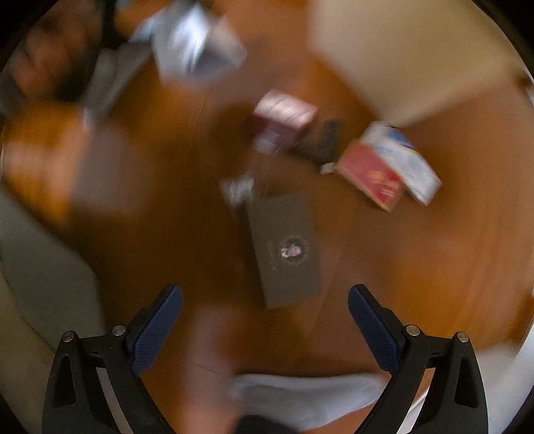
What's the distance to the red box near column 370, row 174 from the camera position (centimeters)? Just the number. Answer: 24.0
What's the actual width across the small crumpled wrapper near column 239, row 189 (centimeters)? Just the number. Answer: 4.4
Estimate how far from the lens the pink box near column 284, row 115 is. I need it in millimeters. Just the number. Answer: 223
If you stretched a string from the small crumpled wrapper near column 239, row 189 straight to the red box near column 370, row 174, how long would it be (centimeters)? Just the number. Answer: 18.0
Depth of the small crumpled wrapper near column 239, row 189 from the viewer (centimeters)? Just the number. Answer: 27.6
